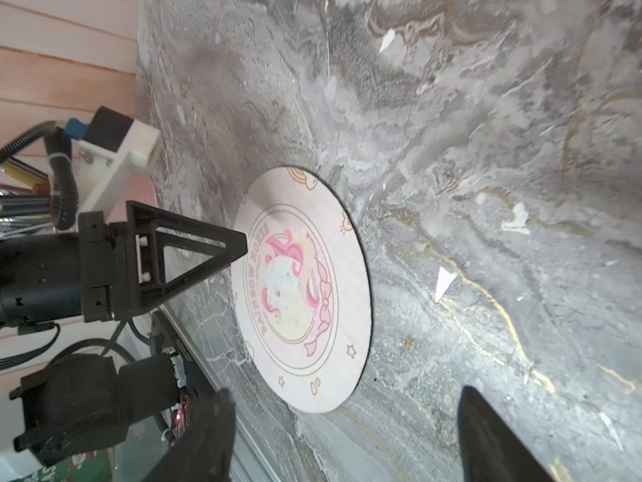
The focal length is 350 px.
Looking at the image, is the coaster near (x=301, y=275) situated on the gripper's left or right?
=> Left
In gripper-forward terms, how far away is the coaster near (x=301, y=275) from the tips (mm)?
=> 160 millimetres
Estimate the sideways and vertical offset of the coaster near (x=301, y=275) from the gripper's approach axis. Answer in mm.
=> 41 millimetres to the left and 77 millimetres down
